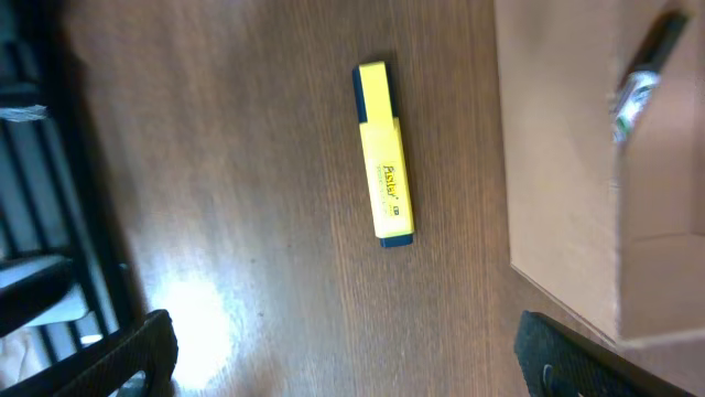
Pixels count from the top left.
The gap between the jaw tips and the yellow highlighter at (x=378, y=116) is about 15.0 centimeters.
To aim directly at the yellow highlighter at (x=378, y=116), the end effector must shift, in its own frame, up.
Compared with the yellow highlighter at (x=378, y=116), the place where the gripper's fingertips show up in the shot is lower.
